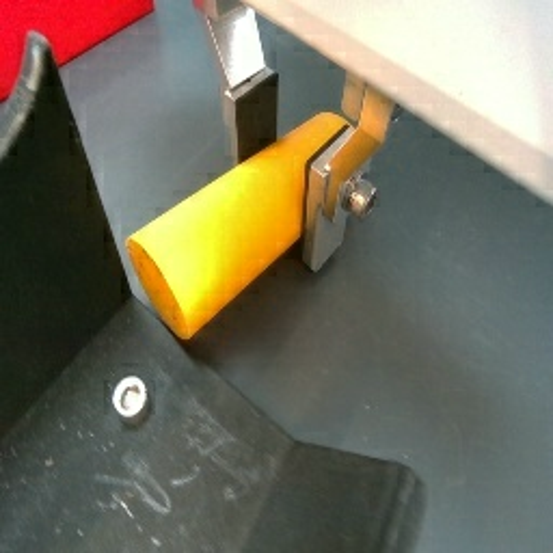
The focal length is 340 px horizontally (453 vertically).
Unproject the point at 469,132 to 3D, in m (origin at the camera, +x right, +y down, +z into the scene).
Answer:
(0.038, -0.021, 0.064)

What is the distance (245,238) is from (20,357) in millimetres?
70

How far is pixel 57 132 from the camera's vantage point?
0.261ft

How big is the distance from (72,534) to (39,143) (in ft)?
0.246

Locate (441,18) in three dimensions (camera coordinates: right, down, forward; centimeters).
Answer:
(3.1, -3.5, 6.0)

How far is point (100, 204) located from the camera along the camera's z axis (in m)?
0.098

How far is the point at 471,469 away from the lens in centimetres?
10.8

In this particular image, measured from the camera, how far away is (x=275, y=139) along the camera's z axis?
0.151 m

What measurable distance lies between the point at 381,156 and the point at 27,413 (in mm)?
177

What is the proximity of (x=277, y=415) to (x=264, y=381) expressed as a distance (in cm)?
1.0

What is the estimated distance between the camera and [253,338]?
127 mm

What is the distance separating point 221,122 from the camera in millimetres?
191

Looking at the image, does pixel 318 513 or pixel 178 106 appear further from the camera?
pixel 178 106

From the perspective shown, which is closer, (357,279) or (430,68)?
(430,68)

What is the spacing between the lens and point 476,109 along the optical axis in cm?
6.1

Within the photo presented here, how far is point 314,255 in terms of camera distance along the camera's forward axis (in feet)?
0.441

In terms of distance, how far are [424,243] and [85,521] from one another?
5.91 inches

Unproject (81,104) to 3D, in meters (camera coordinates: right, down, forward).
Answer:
(-0.109, -0.074, 0.193)

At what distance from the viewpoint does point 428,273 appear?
14.6 cm

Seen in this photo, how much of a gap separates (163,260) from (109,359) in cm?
3.4

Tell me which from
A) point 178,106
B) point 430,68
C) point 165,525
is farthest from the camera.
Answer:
point 178,106

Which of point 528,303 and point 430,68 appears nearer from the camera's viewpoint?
point 430,68

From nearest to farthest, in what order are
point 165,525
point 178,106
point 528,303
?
point 165,525 → point 528,303 → point 178,106
